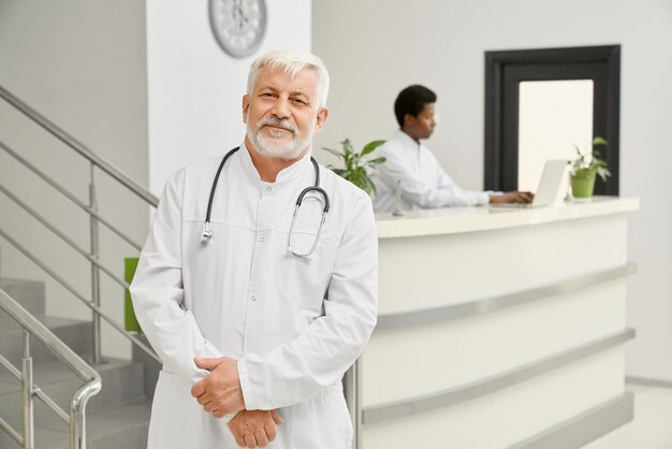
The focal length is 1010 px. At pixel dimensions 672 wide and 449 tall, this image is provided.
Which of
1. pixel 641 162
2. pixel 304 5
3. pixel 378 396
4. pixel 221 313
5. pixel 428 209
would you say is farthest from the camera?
pixel 641 162

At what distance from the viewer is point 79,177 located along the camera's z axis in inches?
192

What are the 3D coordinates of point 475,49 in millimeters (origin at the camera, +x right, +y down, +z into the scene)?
(979, -1228, 7117)

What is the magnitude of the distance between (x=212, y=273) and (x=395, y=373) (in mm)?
1659

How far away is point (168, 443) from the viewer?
237 centimetres

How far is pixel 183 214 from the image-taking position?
7.87 feet

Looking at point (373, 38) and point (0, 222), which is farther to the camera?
point (373, 38)

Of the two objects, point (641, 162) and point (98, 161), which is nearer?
point (98, 161)

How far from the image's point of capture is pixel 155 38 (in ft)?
15.1

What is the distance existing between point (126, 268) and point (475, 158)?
11.3 ft

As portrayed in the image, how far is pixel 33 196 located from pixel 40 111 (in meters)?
0.43

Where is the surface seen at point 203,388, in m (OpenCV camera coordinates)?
(-0.29, 0.36, 2.22)

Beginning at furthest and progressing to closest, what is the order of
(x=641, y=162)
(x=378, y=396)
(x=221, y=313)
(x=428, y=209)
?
(x=641, y=162), (x=428, y=209), (x=378, y=396), (x=221, y=313)

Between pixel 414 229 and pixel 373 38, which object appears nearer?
pixel 414 229

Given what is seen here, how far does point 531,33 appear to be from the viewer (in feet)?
22.7

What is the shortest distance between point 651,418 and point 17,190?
3733 mm

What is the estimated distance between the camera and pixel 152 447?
2.41 m

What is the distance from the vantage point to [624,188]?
6711 mm

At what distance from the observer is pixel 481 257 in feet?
14.0

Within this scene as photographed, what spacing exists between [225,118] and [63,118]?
79cm

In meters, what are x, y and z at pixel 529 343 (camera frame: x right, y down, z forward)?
(0.89, 0.55, 4.65)

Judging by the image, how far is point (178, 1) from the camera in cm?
469

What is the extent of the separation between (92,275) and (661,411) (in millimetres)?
3509
